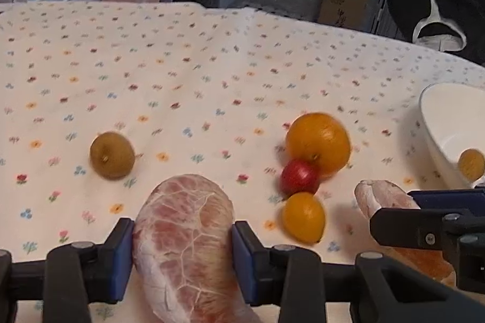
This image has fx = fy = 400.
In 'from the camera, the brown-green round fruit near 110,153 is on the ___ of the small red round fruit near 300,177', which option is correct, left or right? left
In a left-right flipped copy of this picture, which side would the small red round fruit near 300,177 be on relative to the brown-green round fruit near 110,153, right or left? left
